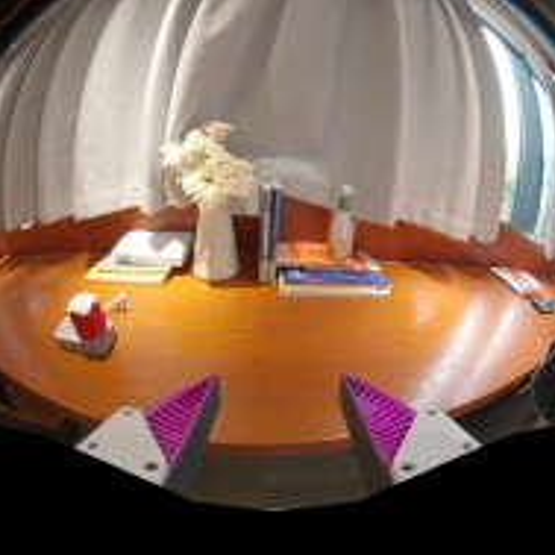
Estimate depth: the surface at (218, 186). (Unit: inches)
The range from the camera to the surface at (218, 186) is 19.8 in.

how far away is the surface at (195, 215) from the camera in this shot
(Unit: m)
From where the picture was taken, the surface at (195, 215) is about 0.752 m away.

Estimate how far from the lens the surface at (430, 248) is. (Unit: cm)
Along the camera's viewing axis, the surface at (430, 248) is 84.3 cm out.

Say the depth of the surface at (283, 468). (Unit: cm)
The depth of the surface at (283, 468) is 87.0 cm.

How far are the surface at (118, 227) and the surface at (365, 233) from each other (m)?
A string stretched from the surface at (118, 227) to the surface at (365, 233) would measure 0.839 m.

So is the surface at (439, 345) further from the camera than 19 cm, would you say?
Yes.

